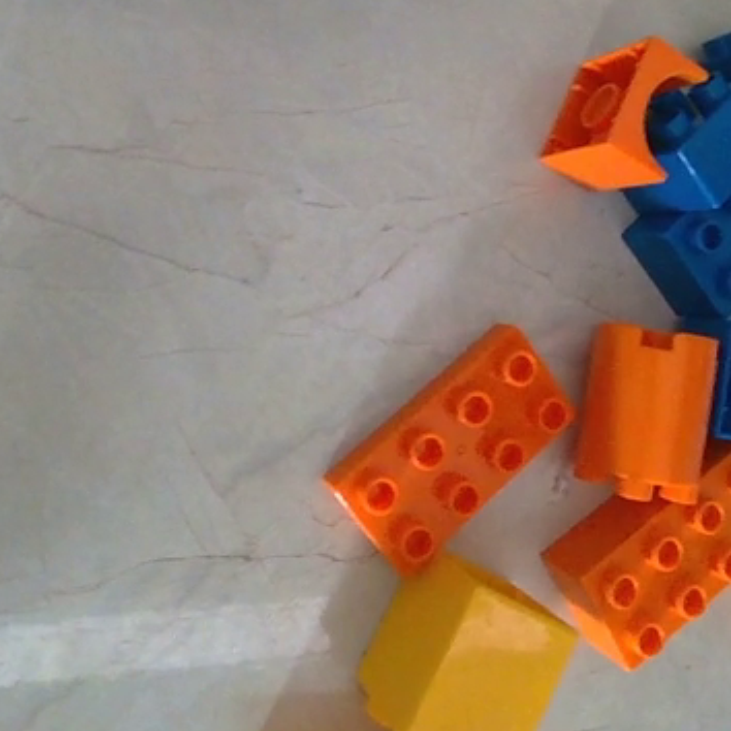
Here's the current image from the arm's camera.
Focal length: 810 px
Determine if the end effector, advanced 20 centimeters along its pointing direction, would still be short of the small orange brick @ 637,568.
Nope.
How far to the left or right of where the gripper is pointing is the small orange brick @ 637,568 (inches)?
Right: 3 inches.
